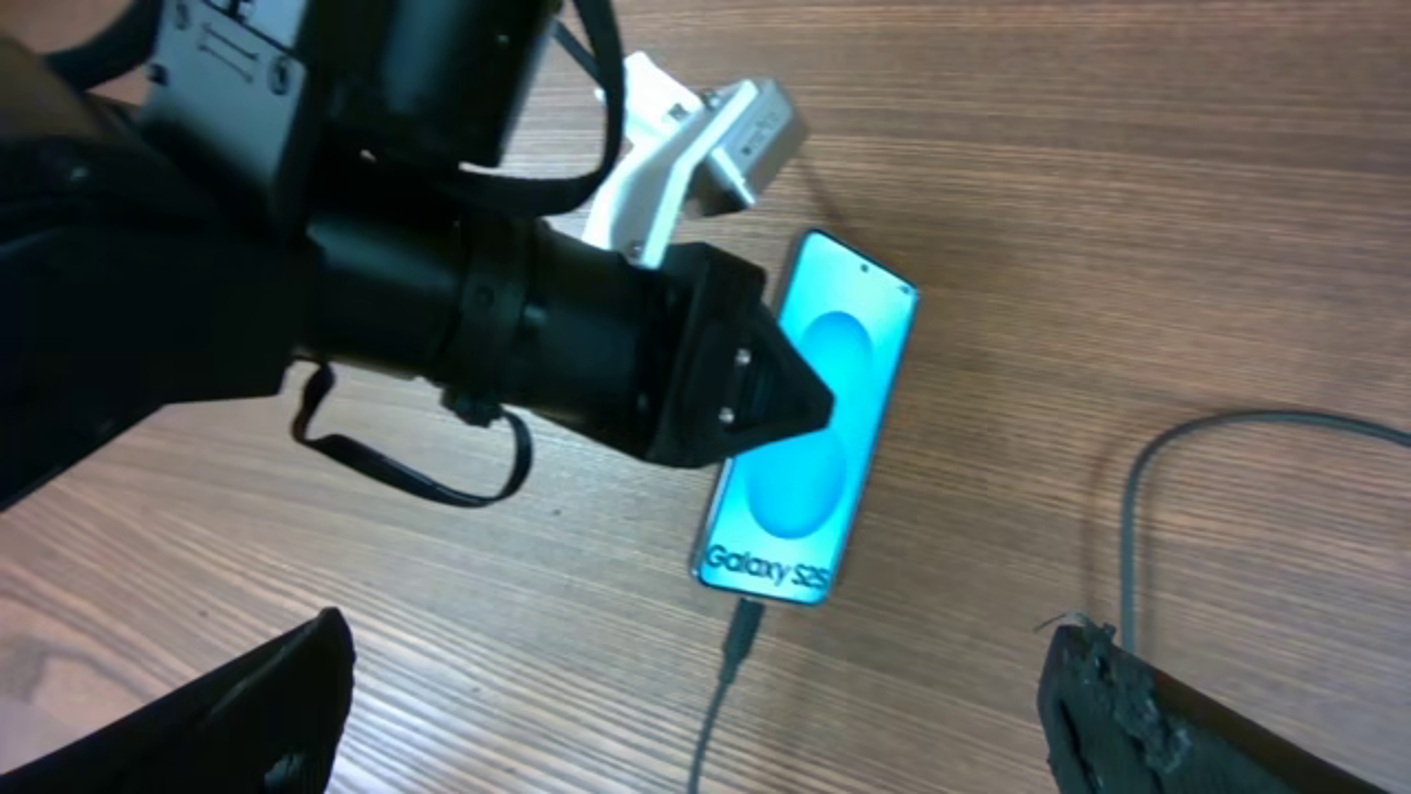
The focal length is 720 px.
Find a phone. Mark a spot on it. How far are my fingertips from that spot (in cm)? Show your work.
Where the fingertips would meet: at (696, 657), depth: about 9.5 cm
Phone: at (772, 541), depth: about 28.4 cm
Forward = object depth - fingertip depth = 28.4 - 9.5 = 18.9 cm
Right of the fingertips: about 3.0 cm
Down from the fingertips: about 2.3 cm
Straight-line distance = sqrt(forward^2 + right^2 + down^2) = sqrt(18.9^2 + 3.0^2 + 2.3^2) = 19.3 cm
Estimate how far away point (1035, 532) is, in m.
0.290
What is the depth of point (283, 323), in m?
0.149
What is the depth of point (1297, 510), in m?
0.262
